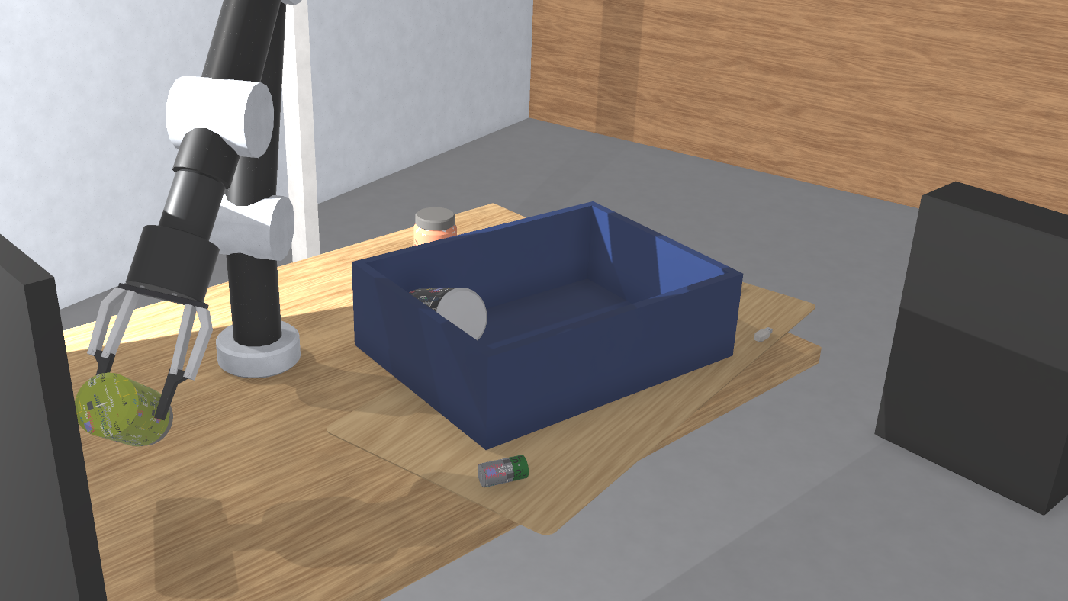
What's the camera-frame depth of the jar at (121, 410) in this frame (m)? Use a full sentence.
The z-distance from the camera to the jar at (121, 410) is 1.08 m.

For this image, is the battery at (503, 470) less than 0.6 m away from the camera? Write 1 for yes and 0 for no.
0

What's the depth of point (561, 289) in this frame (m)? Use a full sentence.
The distance from the camera to point (561, 289) comes out to 1.67 m.

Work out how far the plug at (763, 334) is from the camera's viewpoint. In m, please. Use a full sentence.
By my estimate, the plug at (763, 334) is 1.55 m from the camera.

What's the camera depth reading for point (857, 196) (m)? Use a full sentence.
The distance from the camera to point (857, 196) is 4.72 m.

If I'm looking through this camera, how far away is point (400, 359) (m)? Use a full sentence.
The image puts point (400, 359) at a depth of 1.41 m.

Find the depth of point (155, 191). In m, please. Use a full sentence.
Point (155, 191) appears at a camera distance of 3.73 m.

